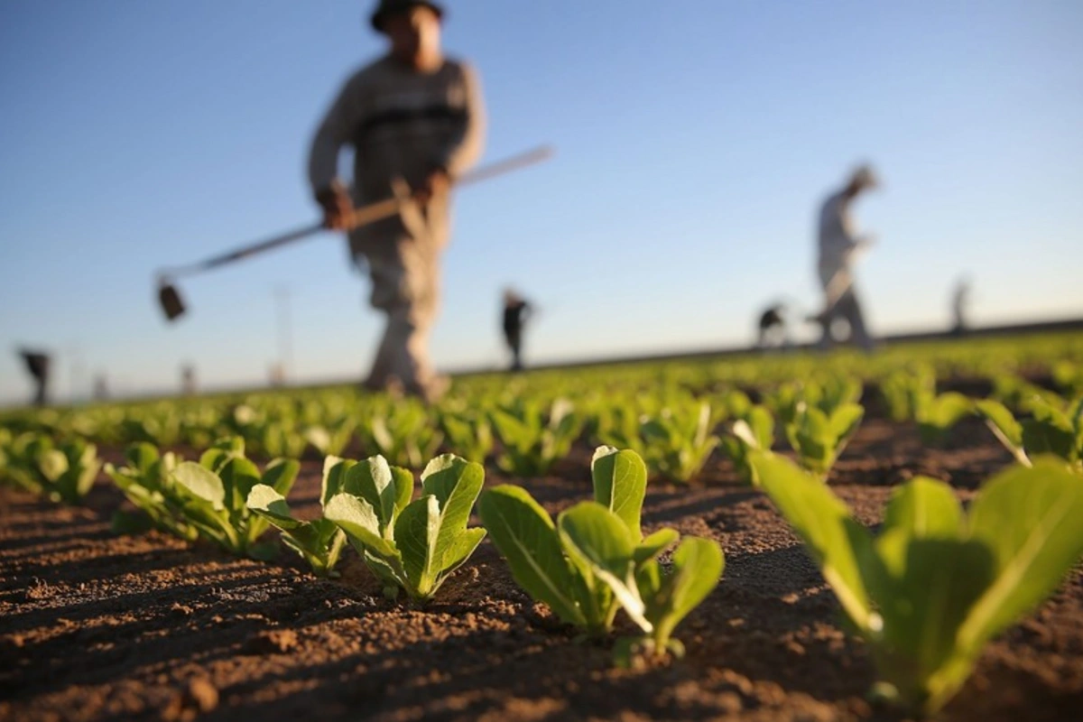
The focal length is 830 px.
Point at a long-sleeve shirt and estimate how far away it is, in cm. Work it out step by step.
Position in the image: (400, 128)
Edge pixels: (309, 161), (480, 97)
Size in pixels = sqrt((480 - 309)^2 + (161 - 97)^2) = 183 px
Real size: about 83.2 cm
Distance = focal length * real size / size in pixels = 830 * 83.2 / 183 = 377.4 cm
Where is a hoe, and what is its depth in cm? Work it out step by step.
Position in the image: (310, 231)
Edge pixels: (161, 289), (550, 150)
Size in pixels = sqrt((550 - 161)^2 + (289 - 150)^2) = 413 px
Real size: about 178.2 cm
Distance = focal length * real size / size in pixels = 830 * 178.2 / 413 = 358.1 cm
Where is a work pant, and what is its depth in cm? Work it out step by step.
Position in the image: (404, 300)
Edge pixels: (402, 222), (406, 391)
Size in pixels = sqrt((406 - 402)^2 + (391 - 222)^2) = 169 px
Real size: about 77.2 cm
Distance = focal length * real size / size in pixels = 830 * 77.2 / 169 = 379.1 cm
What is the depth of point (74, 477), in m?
1.91
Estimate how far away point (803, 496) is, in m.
1.05
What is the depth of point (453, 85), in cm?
378.7
